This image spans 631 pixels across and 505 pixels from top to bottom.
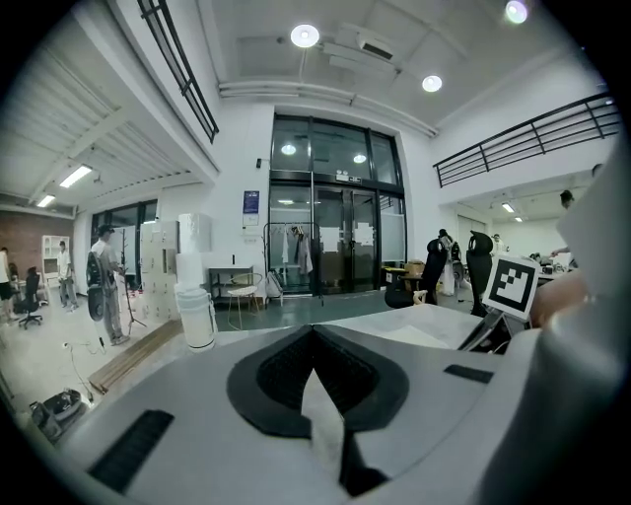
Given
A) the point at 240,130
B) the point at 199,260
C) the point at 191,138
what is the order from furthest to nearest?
the point at 240,130 > the point at 199,260 > the point at 191,138

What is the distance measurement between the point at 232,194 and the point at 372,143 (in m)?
3.46

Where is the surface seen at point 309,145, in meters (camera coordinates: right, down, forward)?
(-0.043, -2.381, 2.859)

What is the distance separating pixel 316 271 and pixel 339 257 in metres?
0.56

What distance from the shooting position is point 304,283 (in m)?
2.93

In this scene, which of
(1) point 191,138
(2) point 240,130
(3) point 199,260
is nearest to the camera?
(1) point 191,138

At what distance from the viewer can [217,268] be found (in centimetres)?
213.6

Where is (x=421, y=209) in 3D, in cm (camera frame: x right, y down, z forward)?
(268.0, -106.4, 305.4)

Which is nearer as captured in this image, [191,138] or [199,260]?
[191,138]

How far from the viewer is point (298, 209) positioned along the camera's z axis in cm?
287.0

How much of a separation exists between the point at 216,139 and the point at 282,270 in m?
3.01

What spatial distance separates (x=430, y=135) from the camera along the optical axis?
295.4cm

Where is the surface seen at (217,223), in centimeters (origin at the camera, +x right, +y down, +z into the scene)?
(-165.6, -53.0, 235.7)

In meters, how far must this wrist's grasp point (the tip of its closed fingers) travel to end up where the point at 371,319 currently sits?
0.56

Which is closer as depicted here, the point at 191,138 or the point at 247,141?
the point at 191,138

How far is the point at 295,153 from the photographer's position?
9.284 feet

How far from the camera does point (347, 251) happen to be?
3080 mm

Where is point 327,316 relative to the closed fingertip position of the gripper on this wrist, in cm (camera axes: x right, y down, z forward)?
(23.7, 86.9, 196.6)

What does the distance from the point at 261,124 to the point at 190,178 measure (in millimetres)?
1766

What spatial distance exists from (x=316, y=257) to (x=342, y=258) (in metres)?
0.56

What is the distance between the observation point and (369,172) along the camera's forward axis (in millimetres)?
3158

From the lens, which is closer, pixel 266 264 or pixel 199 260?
pixel 199 260

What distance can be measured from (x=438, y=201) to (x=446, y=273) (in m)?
1.97

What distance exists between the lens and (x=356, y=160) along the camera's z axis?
3.10 m

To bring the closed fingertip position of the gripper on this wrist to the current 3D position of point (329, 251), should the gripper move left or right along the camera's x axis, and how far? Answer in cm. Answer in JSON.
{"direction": "right", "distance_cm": 37.3}

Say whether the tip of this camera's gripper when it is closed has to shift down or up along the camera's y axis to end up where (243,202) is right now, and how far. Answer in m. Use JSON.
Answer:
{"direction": "up", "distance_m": 0.951}

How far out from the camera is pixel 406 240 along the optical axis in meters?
3.27
